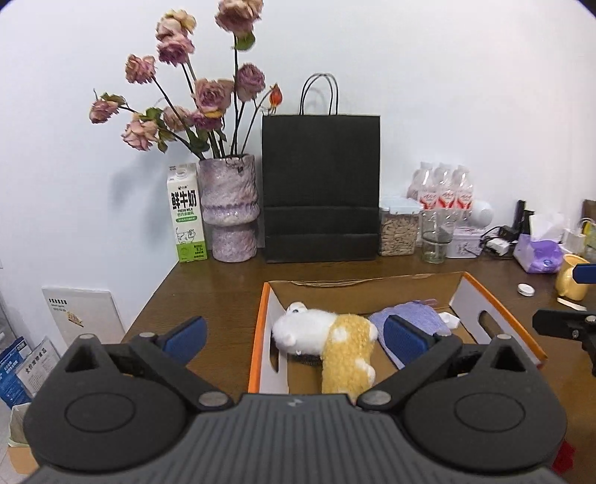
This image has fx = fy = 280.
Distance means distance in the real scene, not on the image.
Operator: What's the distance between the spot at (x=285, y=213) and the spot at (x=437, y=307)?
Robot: Around 362 mm.
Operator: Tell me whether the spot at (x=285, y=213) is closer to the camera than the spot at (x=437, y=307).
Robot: No.
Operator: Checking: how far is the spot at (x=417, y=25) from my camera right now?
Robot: Around 513 mm.
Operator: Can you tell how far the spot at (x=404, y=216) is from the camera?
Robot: Around 606 mm.
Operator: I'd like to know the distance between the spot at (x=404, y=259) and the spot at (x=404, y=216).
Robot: Around 104 mm.
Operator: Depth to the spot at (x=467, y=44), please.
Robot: Around 519 mm.
